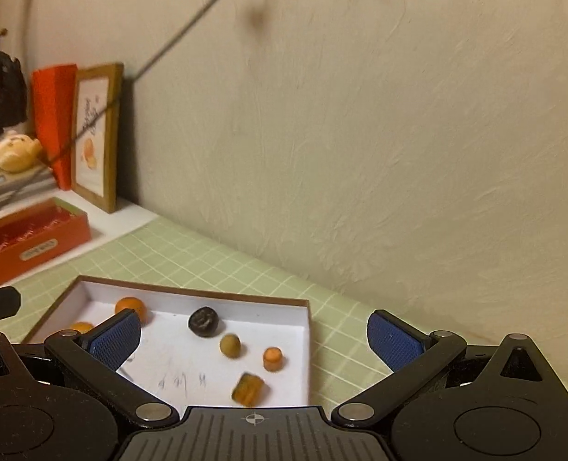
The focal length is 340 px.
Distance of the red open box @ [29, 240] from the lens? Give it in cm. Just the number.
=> 48.6
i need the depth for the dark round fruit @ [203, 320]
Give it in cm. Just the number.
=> 41.0
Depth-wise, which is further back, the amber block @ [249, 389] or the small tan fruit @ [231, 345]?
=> small tan fruit
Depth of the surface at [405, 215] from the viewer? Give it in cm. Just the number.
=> 44.2
